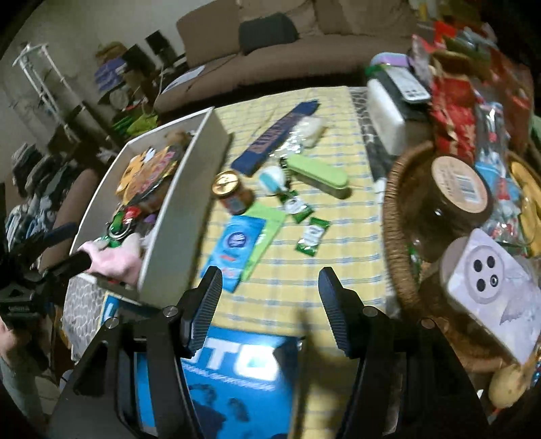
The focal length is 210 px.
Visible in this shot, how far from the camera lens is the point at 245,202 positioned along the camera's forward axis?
351 mm

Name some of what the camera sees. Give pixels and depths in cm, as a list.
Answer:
- gold-lidded jar (232, 194): 32.6 cm
- wicker basket (396, 216): 20.2 cm
- table (338, 257): 27.6 cm
- blue box (233, 378): 17.5 cm
- long dark blue bar (277, 135): 42.8 cm
- blue packet (237, 241): 33.4 cm

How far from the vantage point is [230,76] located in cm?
94.8

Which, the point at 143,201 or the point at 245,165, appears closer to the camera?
the point at 143,201

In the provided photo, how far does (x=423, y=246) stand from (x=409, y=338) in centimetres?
23.1

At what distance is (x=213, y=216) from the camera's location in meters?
0.38

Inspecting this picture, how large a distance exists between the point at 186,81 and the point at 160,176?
3.754ft

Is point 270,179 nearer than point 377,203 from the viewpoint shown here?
No

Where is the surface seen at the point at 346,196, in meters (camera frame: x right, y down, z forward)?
(0.127, -0.035, 0.320)

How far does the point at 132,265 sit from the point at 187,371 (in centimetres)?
18.7

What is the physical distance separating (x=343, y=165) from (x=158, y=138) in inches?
18.30

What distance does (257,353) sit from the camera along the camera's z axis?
0.19 metres

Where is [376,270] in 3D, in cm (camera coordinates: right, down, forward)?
(14.5, 7.0, 24.6)

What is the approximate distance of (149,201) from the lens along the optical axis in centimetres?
33.4

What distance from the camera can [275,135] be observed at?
0.43 m

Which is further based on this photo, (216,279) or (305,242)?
(305,242)

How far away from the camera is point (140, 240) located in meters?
0.31

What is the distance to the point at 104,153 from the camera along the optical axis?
4.073 feet
